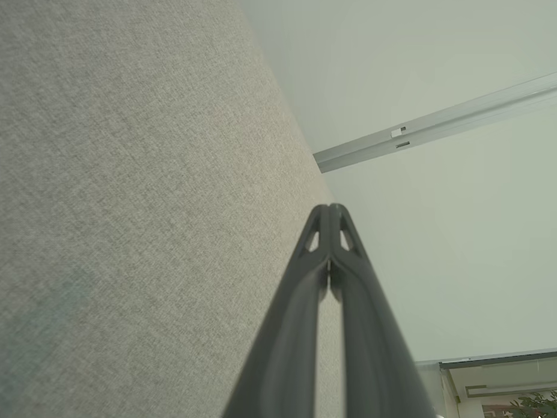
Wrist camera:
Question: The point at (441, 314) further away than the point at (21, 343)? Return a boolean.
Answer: True

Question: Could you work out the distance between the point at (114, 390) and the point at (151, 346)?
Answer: 22 mm

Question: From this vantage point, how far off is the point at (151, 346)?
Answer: 154 mm

